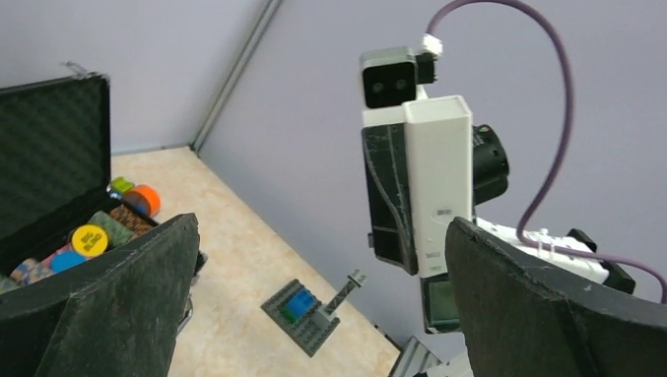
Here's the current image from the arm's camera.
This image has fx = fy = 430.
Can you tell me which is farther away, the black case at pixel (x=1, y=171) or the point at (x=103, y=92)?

The point at (x=103, y=92)

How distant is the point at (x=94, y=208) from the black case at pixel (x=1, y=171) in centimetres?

17.9 cm

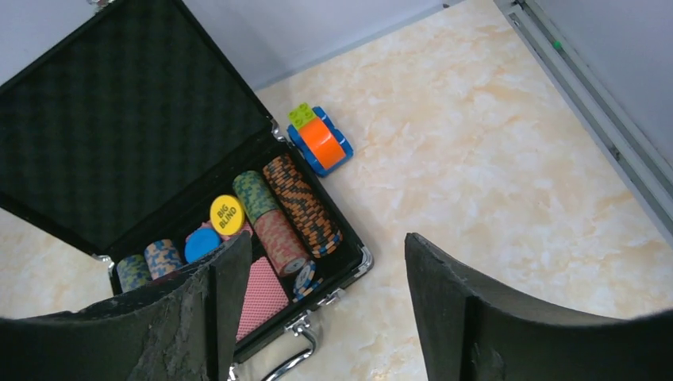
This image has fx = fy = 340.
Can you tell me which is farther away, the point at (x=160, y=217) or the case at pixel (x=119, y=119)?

The point at (x=160, y=217)

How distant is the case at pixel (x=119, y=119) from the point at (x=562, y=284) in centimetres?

49.6 cm

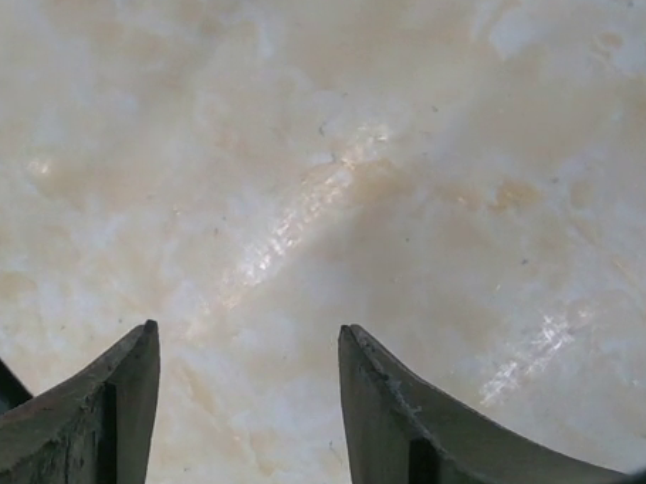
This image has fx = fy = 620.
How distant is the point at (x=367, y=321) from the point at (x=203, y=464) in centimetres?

9.6 cm

